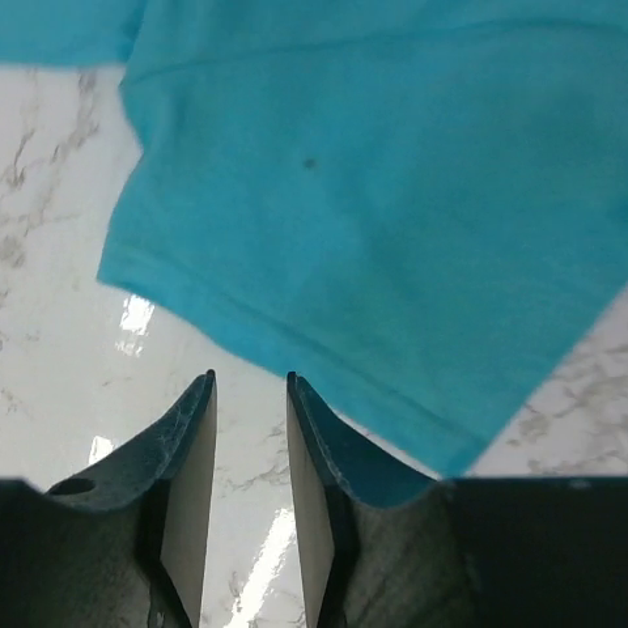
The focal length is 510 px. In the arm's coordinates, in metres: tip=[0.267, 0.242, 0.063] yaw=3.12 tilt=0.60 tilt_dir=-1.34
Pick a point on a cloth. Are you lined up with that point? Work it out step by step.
Cloth: pixel (394, 199)
Where the gripper would land, going straight down: (274, 329)
Offset right in the picture ≈ 0.042 m
Offset up in the picture ≈ 0.051 m
Picture right, in the arm's axes = (cos(yaw), sin(yaw)) = (cos(3.12), sin(3.12)) = (-1.000, 0.022)
Picture up, in the arm's axes = (-sin(yaw), cos(yaw)) = (-0.022, -1.000)
Move = offset right · picture right + offset up · picture up = 0.042 · (-1.000, 0.022) + 0.051 · (-0.022, -1.000) = (-0.043, -0.050) m
Goal = tip + move = (0.267, 0.242) + (-0.043, -0.050) = (0.224, 0.192) m
Distance to move = √((-0.043)² + (-0.050)²) = 0.066 m
Lined up (within 0.02 m)? 0.066 ≥ 0.02, so no
